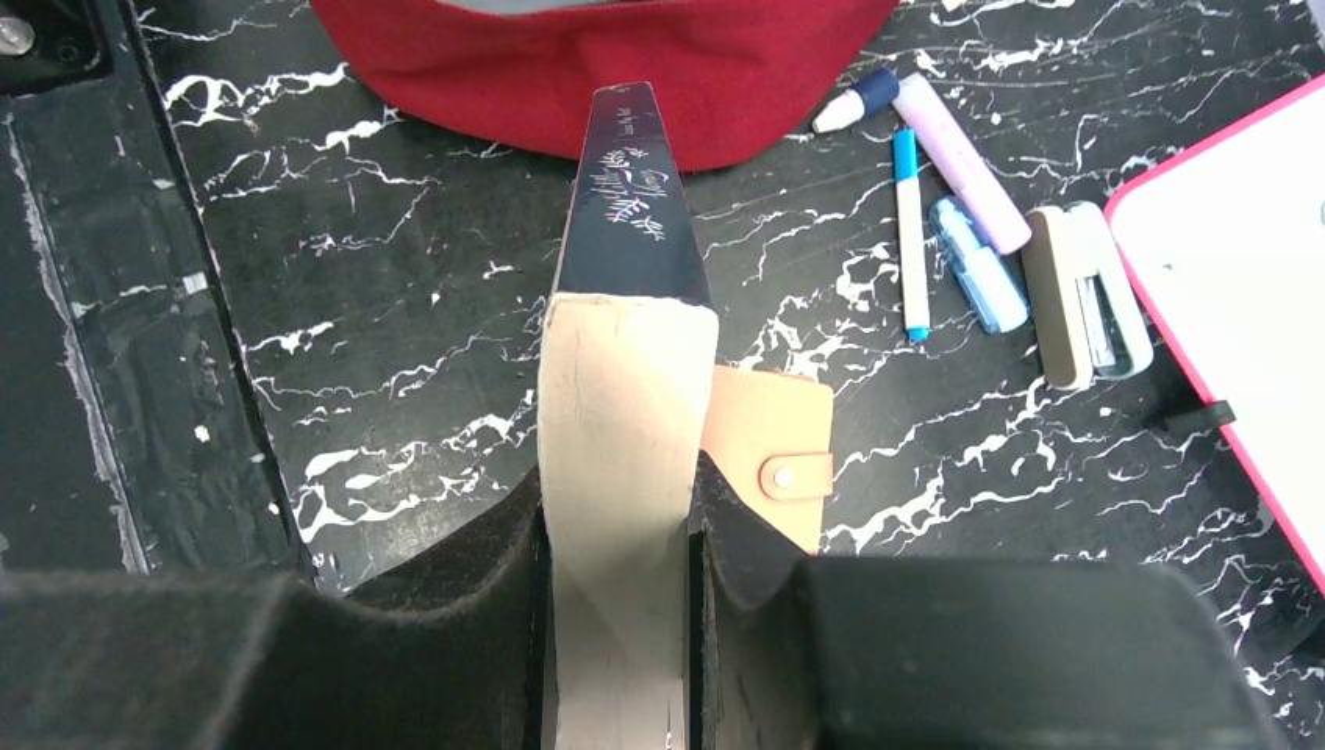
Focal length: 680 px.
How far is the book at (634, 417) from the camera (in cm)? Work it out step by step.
Real size ≈ 2.2 cm
Opposite edges: (537, 410), (702, 423)
Apparent size = sqrt((702 - 537)^2 + (423 - 410)^2) = 166 px
Depth = focal length * real size / apparent size = 680 * 2.2 / 166 = 9.0 cm
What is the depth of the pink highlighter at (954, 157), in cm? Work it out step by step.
Real size ≈ 11.7 cm
Opposite edges: (902, 82), (1019, 248)
Apparent size = sqrt((1019 - 902)^2 + (248 - 82)^2) = 203 px
Depth = focal length * real size / apparent size = 680 * 11.7 / 203 = 39.2 cm
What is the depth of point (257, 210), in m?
0.342
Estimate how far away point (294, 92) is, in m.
0.351
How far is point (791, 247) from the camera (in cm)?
38.3
